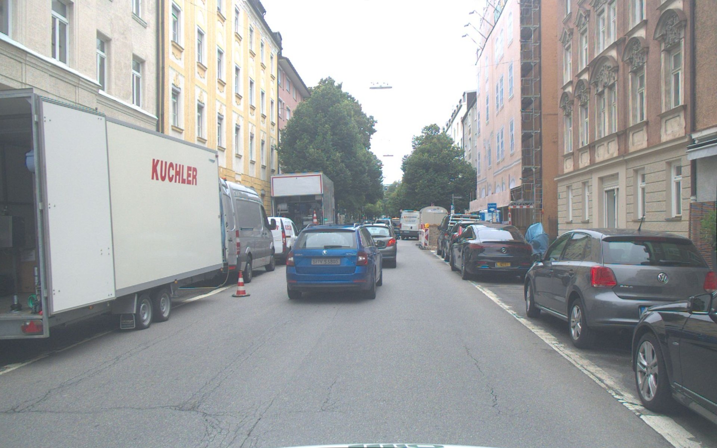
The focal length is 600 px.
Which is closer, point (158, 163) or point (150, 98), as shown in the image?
point (158, 163)

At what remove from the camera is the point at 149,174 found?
29.8ft

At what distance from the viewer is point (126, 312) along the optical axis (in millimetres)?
8619

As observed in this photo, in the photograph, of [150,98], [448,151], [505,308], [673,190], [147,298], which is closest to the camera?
[147,298]

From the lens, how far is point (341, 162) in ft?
158

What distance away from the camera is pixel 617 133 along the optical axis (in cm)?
2389

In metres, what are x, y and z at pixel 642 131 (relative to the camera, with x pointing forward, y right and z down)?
(21.83, 10.07, -3.05)

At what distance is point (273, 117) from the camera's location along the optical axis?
5190cm

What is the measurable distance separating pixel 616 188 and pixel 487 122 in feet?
82.0

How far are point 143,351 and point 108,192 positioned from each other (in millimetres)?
1940

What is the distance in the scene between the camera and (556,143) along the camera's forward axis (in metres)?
36.2

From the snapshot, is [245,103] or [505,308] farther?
[245,103]

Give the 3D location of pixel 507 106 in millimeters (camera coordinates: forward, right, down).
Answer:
(40026, 9509, -7200)

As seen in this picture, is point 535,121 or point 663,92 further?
point 535,121

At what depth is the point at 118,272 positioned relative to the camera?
308 inches

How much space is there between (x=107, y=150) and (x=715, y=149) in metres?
15.5

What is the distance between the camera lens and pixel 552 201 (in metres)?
36.2

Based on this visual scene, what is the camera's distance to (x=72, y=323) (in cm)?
750

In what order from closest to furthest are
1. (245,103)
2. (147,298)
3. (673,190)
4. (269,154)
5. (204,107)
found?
(147,298), (673,190), (204,107), (245,103), (269,154)

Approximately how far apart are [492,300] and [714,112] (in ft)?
32.2

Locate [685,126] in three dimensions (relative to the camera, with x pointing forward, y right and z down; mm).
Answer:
(18534, 9863, -2758)

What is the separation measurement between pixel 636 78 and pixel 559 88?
10.3 m

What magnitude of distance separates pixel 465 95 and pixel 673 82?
60804 millimetres
